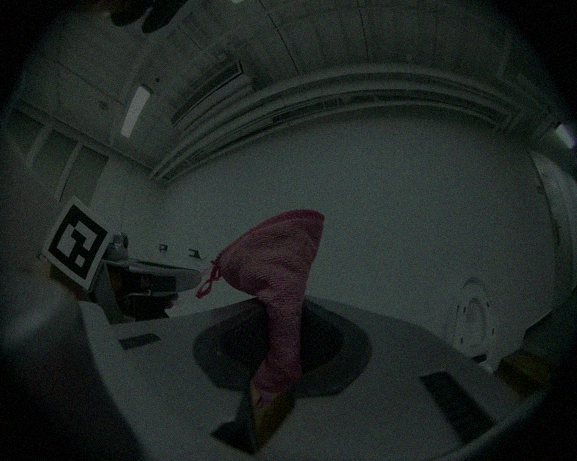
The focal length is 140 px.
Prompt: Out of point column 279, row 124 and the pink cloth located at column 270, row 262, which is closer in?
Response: pink cloth located at column 270, row 262

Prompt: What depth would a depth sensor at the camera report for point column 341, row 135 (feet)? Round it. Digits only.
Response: 4

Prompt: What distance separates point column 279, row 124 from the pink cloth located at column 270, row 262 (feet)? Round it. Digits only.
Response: 6

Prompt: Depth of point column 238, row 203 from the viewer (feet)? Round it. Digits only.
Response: 5

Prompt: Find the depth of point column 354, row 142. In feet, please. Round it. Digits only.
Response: 4

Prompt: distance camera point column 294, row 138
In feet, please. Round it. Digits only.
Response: 4

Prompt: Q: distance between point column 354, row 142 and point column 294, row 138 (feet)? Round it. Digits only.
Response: 2

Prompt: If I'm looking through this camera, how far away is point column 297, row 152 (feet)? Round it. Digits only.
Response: 4

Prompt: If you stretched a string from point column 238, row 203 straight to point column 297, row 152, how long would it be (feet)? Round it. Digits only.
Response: 3

